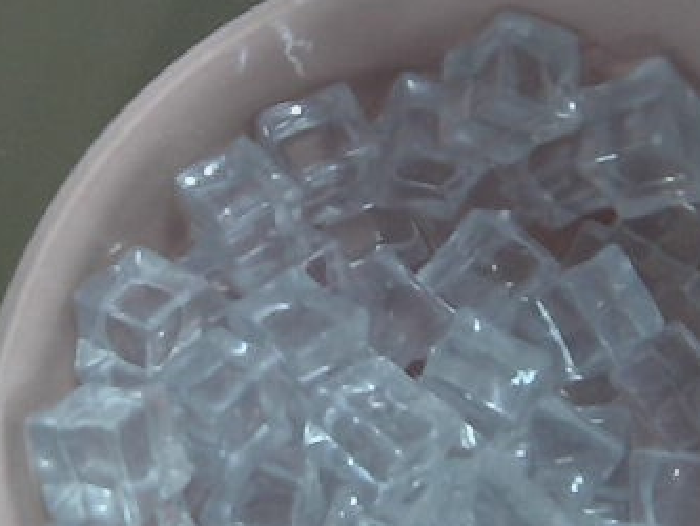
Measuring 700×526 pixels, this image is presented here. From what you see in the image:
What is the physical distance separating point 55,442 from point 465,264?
0.316ft

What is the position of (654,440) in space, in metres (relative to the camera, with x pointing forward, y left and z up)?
(0.220, -0.067, -0.039)

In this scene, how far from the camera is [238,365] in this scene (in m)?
0.207

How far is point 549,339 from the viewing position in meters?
0.220

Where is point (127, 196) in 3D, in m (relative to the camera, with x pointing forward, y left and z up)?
(0.191, 0.044, 0.013)

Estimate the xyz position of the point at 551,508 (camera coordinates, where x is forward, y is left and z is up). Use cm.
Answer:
(21.1, -4.3, -5.3)

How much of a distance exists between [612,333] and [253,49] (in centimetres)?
10.2

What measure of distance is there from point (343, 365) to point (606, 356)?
5.9 cm

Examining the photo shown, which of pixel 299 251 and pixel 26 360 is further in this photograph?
pixel 299 251

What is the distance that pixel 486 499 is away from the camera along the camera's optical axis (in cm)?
21.0

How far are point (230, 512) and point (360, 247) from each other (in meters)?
0.065

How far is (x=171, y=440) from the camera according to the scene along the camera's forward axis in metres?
0.200

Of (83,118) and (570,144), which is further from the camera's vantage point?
(83,118)

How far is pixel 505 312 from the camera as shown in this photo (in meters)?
0.220

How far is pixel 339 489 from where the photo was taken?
209mm

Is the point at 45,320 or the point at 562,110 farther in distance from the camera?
the point at 562,110

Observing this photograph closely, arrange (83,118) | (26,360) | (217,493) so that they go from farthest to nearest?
1. (83,118)
2. (217,493)
3. (26,360)

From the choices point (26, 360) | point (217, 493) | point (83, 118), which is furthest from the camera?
point (83, 118)

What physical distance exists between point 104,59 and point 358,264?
0.350 feet

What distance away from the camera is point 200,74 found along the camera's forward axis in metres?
0.177

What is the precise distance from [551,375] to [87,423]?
0.102m

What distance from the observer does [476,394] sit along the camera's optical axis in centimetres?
21.6

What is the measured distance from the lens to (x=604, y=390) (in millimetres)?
221
